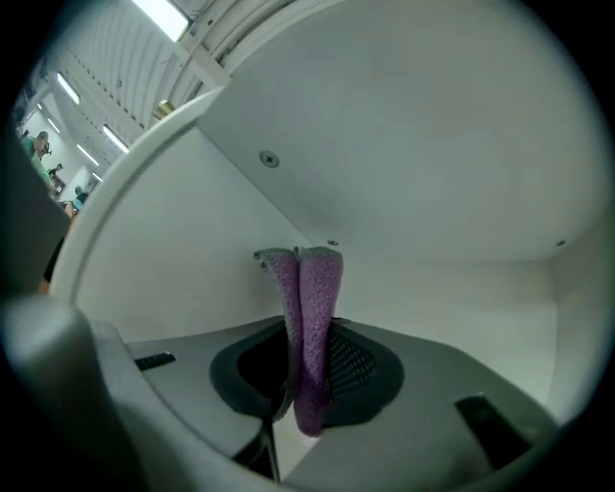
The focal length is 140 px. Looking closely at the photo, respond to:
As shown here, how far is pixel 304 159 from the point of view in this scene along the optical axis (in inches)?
3.90

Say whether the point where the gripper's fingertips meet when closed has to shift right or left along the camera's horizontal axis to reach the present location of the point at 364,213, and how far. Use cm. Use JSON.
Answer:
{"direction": "right", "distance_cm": 6.2}

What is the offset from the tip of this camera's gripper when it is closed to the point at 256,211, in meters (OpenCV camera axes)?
(-0.044, -0.084, 0.027)

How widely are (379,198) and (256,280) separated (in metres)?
0.13

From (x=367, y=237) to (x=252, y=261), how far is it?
0.13 meters

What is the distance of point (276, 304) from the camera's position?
15.7 centimetres

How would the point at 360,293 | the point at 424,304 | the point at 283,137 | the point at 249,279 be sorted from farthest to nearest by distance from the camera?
the point at 360,293 > the point at 424,304 > the point at 249,279 > the point at 283,137

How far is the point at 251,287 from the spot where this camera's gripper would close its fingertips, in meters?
0.05

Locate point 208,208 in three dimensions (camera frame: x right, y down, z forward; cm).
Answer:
(-7.6, -2.8, 9.5)

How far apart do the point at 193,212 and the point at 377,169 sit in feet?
0.44

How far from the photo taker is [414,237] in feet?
0.47

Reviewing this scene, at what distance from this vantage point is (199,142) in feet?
0.27

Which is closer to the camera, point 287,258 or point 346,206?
point 287,258

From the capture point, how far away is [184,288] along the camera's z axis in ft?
0.26

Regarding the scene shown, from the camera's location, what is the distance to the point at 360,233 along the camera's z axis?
16.6 cm

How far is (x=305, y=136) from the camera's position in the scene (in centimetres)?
8.2

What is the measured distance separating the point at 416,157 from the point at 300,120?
0.08m

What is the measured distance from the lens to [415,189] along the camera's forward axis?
0.09 m

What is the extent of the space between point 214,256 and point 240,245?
0.03 metres

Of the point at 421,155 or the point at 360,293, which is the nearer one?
the point at 421,155

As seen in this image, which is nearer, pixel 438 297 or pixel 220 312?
pixel 220 312

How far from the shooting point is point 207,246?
9.5cm

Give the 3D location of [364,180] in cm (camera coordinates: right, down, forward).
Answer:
(4.3, -4.9, 10.1)

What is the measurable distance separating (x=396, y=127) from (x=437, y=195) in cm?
6.4

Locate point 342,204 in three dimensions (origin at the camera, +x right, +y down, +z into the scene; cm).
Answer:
(3.2, -3.8, 13.2)

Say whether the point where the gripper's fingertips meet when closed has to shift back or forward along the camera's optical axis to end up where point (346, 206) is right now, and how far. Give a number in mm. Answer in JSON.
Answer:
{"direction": "forward", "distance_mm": 26}

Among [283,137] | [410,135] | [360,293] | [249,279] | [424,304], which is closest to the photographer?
[410,135]
